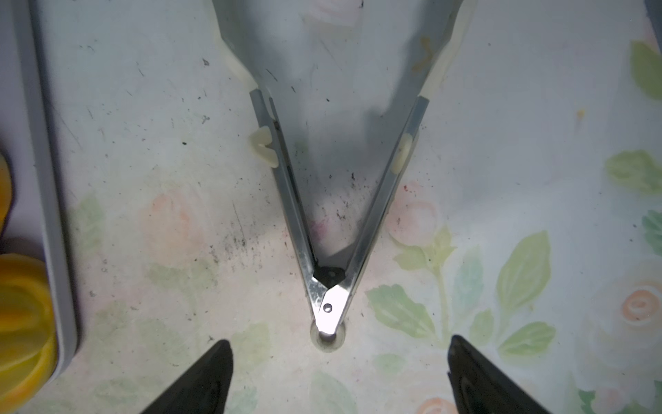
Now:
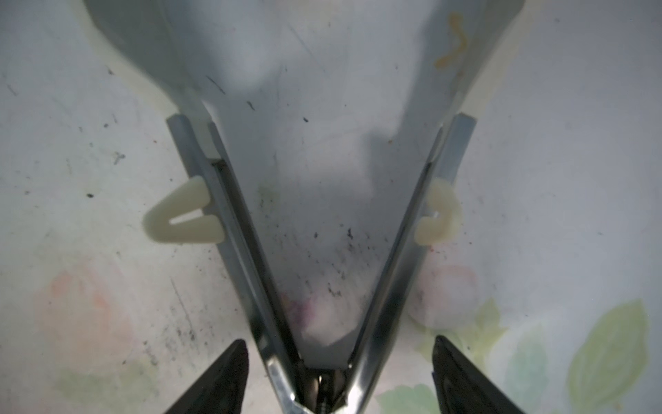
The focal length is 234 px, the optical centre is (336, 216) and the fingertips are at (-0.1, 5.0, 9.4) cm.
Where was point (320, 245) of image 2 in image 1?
[333, 183]
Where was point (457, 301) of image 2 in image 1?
[422, 226]
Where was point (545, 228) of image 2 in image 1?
[481, 178]
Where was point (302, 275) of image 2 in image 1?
[320, 203]
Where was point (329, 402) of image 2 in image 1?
[334, 281]
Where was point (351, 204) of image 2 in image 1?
[354, 156]
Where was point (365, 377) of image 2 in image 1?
[357, 262]
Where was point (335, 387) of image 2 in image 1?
[339, 275]
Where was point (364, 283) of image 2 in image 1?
[361, 211]
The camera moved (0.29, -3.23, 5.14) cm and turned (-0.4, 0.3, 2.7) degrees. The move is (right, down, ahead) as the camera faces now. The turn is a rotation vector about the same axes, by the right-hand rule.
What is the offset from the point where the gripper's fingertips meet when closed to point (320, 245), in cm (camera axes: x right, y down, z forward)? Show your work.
Same point in image 1: (333, 183)
Lens distortion: small
With the camera's turn undone = (333, 183) rotated by (0.4, -0.3, -2.7) degrees = (330, 182)
Disparity in y = 182 − 245 = -63 px
Pixels from centre = 182 − 216 = -34 px
Depth = (focal length × move down − pixels from centre × move ahead) ÷ disparity = (234 × (-3.23) − (-34) × 5.14) ÷ (-63) = (-755.82 − (-174.76)) ÷ (-63) = -581.06 ÷ (-63) = 9.2 cm
Right of the camera = (x − centre x) × depth ÷ focal length = (320 − 336) × 9.2 ÷ 234 = -0.6 cm
Down from the camera = (y − centre y) × depth ÷ focal length = (245 − 216) × 9.2 ÷ 234 = 1.1 cm
From the fingertips = (right, down, depth) − fingertips = (-0.6, 1.1, 9.2) − (-0.1, 5.0, 9.4) = (-0.5, -3.9, -0.2) cm
Between the fingers? no
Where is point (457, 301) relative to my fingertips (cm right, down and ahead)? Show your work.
Same point in image 1: (422, 226)
Lens distortion: small
With the camera's turn undone = (422, 226) rotated by (0.4, -0.3, -2.7) degrees = (421, 220)
Disparity in y = 220 − 301 = -81 px
Pixels from centre = 220 − 216 = 4 px
Depth = (focal length × move down − pixels from centre × move ahead) ÷ disparity = (234 × (-3.23) − 4 × 5.14) ÷ (-81) = (-755.82 − 20.56) ÷ (-81) = -776.38 ÷ (-81) = 9.6 cm
Right of the camera ≈ 5.0 cm
Down from the camera ≈ 3.2 cm
From the fingertips = (right, down, depth) − fingertips = (5.0, 3.2, 9.6) − (-0.1, 5.0, 9.4) = (5.1, -1.8, 0.2) cm
Between the fingers? no
